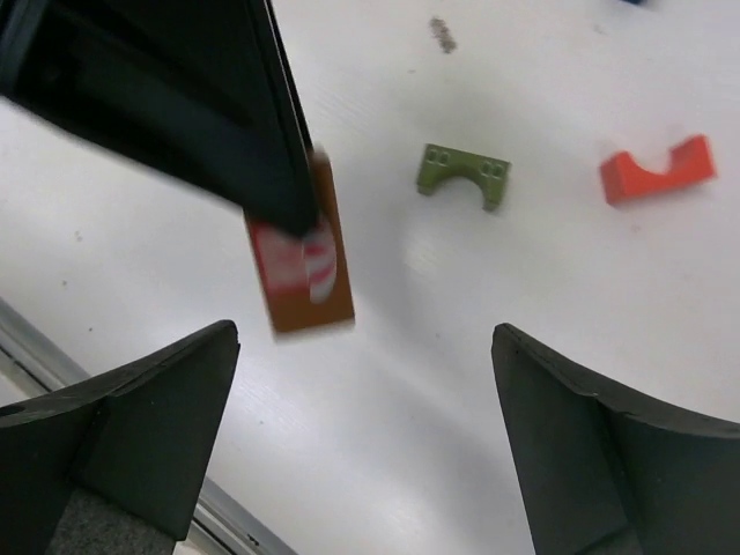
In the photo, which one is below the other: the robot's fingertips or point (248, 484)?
Point (248, 484).
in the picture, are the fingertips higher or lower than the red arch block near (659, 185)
Lower.
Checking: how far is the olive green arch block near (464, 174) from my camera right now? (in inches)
Around 13.0 inches.
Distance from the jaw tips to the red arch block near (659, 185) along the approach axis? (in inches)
Around 6.1 inches.
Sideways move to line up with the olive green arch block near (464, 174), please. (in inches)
Right 2.6 inches.
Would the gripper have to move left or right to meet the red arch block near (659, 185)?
Right.
